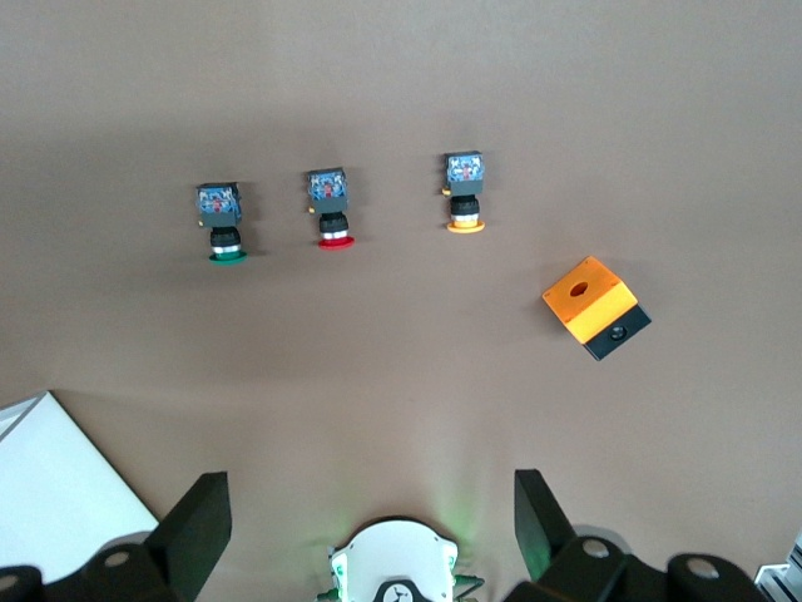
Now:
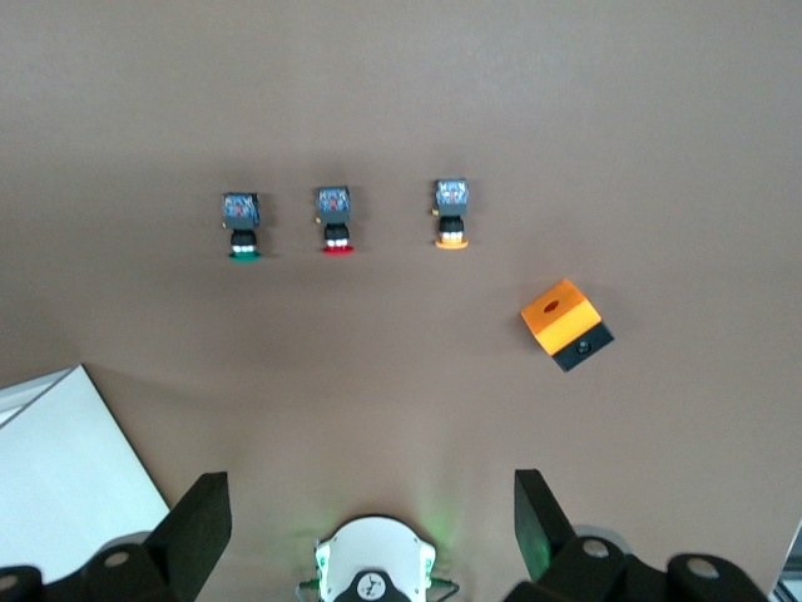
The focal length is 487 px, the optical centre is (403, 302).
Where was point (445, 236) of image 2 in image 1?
[458, 219]
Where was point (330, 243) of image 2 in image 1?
[326, 236]
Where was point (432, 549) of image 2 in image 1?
[454, 546]
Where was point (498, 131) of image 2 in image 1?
[514, 92]
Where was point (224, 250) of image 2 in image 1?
[204, 251]
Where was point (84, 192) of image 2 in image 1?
[27, 194]
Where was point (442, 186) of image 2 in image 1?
[454, 162]
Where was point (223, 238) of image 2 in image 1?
[201, 239]
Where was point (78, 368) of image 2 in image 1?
[46, 395]
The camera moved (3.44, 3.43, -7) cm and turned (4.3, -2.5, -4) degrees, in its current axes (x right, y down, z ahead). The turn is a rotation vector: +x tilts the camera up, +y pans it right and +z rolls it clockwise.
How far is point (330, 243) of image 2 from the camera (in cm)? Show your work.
In image 1: (326, 236)
Lens distortion: small
Corrected for the turn = (326, 236) rotated by (-4.3, 2.5, 4) degrees = (352, 269)
Parallax in y = 269 − 243 = 26 px
Pixels from centre = 269 − 302 = -33 px
Depth = (focal length × move down − pixels from centre × move ahead) ÷ parallax = (487 × 3.43 − (-33) × (-7)) ÷ 26 = (1670.41 − 231) ÷ 26 = 1439.41 ÷ 26 = 55.4 cm
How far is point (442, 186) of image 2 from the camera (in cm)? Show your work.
In image 1: (454, 162)
Lens distortion: small
Corrected for the turn = (454, 162) rotated by (-4.3, 2.5, 4) degrees = (483, 205)
Parallax in x = 483 − 442 = 41 px
Pixels from centre = 483 − 403 = 80 px
Depth = (focal length × move right − pixels from centre × move ahead) ÷ parallax = (487 × 3.44 − 80 × (-7)) ÷ 41 = (1675.28 − (-560)) ÷ 41 = 2235.28 ÷ 41 = 54.5 cm
